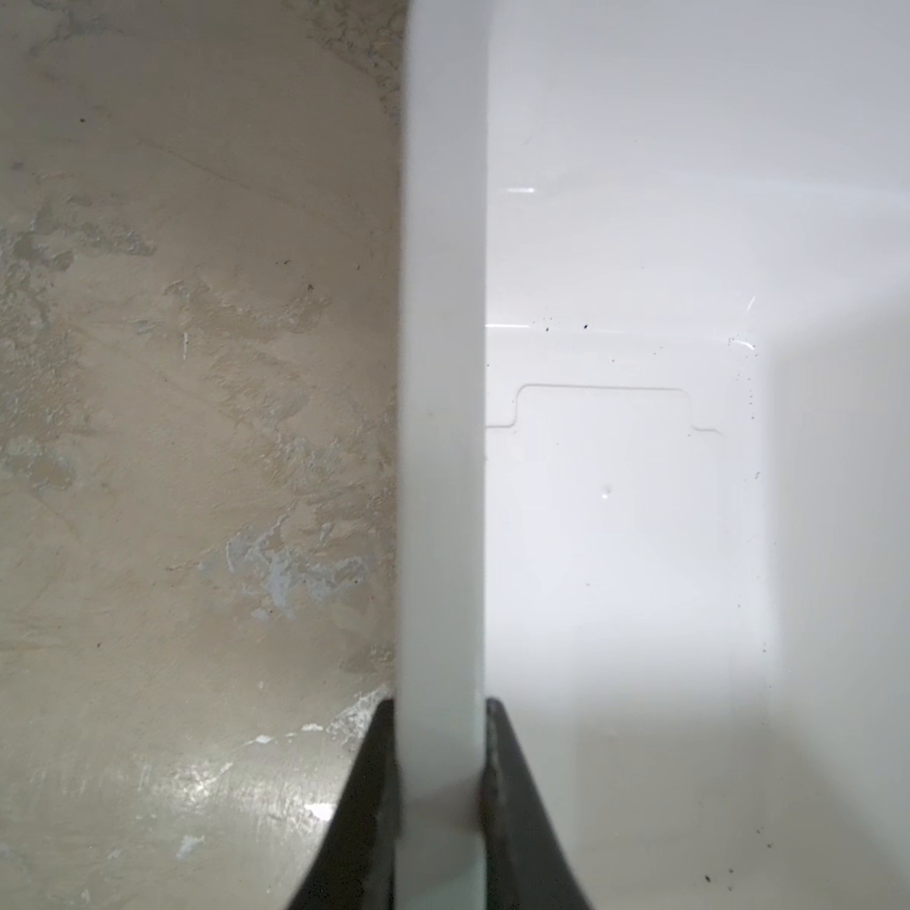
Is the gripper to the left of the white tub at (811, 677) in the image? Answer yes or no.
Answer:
yes
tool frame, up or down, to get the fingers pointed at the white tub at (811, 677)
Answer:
down
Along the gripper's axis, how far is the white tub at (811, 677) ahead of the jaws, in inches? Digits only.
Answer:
4.1
